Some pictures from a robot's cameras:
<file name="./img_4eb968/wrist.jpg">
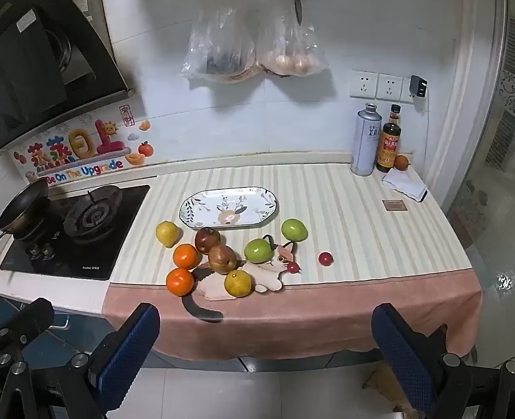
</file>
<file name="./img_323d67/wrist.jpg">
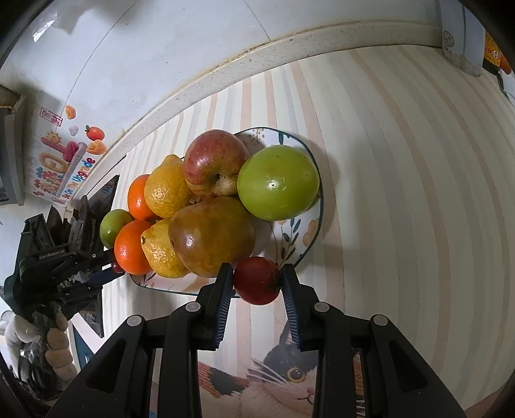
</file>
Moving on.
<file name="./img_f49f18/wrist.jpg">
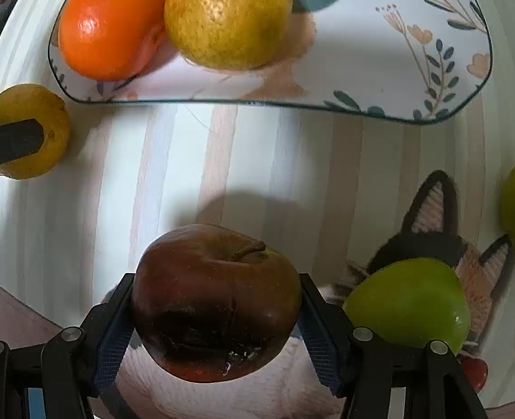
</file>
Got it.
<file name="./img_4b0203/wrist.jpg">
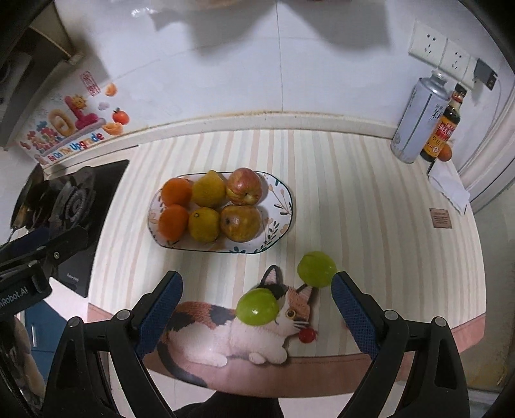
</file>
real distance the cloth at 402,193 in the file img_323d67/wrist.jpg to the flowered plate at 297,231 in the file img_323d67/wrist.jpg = 9.7 cm.
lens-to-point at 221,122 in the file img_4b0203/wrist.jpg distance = 45.4 cm.
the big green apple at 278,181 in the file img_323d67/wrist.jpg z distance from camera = 11.8 cm.
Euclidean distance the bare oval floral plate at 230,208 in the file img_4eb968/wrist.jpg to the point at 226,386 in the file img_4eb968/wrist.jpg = 89.4 cm.
